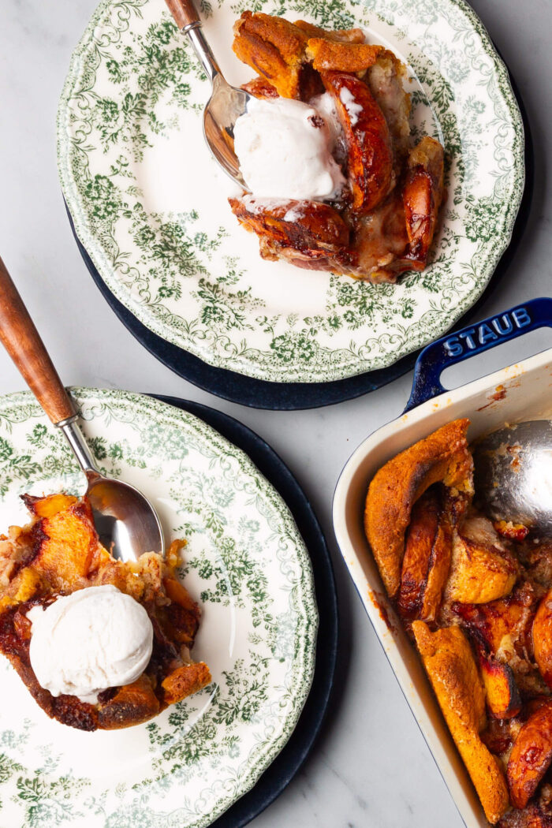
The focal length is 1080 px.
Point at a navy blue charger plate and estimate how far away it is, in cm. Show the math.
Location: (300, 391)
Edges: (184, 378), (519, 242)
Apparent size = √((519 - 184)² + (378 - 242)²) = 362 px
Real size ≈ 17.5 cm
Depth = focal length · real size / apparent size = 1080 · 17.5 / 362 = 52.2 cm
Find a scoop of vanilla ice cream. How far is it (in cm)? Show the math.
Location: (89, 643)
Edges: (31, 661), (151, 623)
Apparent size = √((151 - 31)² + (661 - 623)²) = 126 px
Real size ≈ 5.5 cm
Depth = focal length · real size / apparent size = 1080 · 5.5 / 126 = 47.1 cm
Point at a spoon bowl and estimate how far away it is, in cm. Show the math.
Location: (224, 125)
Edges: (220, 75), (236, 183)
Apparent size = √((236 - 220)² + (183 - 75)²) = 109 px
Real size ≈ 5.4 cm
Depth = focal length · real size / apparent size = 1080 · 5.4 / 109 = 53.5 cm
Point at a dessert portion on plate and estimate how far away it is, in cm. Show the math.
Location: (333, 153)
Edges: (277, 16), (386, 280)
Apparent size = √((386 - 277)² + (280 - 16)²) = 286 px
Real size ≈ 13.2 cm
Depth = focal length · real size / apparent size = 1080 · 13.2 / 286 = 49.8 cm
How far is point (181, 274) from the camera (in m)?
0.53
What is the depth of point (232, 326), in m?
0.52
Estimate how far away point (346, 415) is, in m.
0.54
